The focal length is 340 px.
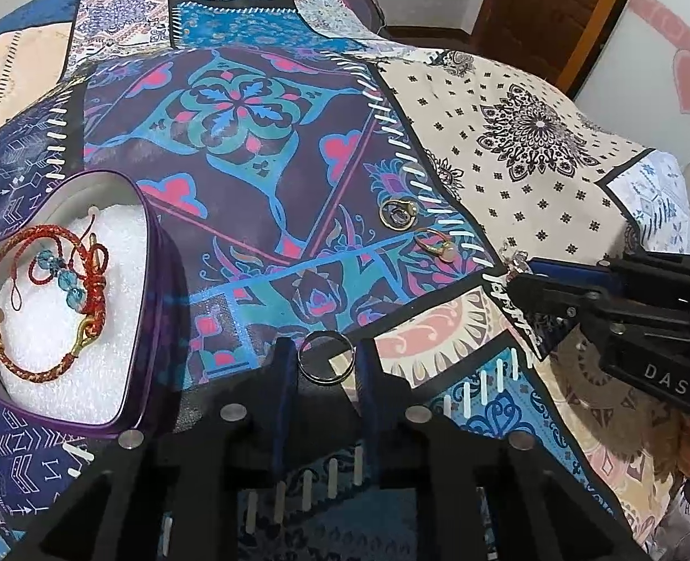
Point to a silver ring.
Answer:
(327, 378)

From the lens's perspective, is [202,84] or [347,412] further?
[202,84]

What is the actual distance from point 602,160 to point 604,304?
14.6cm

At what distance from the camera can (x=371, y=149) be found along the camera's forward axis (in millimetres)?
187

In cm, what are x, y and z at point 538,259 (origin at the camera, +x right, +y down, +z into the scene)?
(10.9, -1.0, 16.9)

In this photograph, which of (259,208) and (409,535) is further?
(259,208)

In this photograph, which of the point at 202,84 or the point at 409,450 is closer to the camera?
the point at 409,450

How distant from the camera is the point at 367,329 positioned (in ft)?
0.451

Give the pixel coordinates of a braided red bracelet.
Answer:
(34,373)

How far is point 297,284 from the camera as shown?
14.1cm

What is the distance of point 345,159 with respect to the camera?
0.580ft

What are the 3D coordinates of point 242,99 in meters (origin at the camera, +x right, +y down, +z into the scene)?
(-0.058, -0.103, 0.167)

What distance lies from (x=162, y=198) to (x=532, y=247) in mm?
204

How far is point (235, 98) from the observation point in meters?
0.166

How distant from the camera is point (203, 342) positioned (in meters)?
0.118

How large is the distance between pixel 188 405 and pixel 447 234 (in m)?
0.148

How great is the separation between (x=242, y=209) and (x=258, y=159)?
0.030 metres

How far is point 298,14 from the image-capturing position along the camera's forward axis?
1.497ft

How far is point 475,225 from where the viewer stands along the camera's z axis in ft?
0.604

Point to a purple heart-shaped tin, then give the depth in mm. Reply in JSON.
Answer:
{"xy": [144, 295], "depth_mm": 88}
